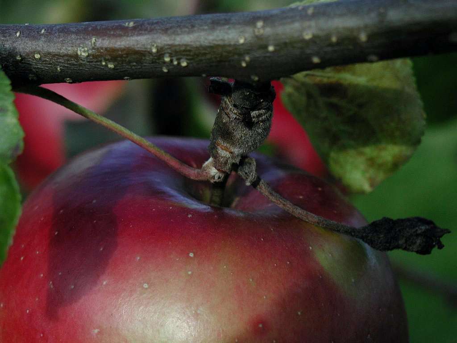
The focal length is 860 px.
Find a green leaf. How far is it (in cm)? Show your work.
Position in the image: (359, 118)
Edge pixels: (285, 78), (413, 151)
Size in pixels = √((413 − 285)² + (151 − 78)²) = 147 px
Real size ≈ 2.8 cm
Distance = focal length × real size / size in pixels = 860 × 2.8 / 147 = 16.4 cm
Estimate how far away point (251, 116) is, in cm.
13.4
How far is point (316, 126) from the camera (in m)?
0.169
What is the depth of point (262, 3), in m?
0.240
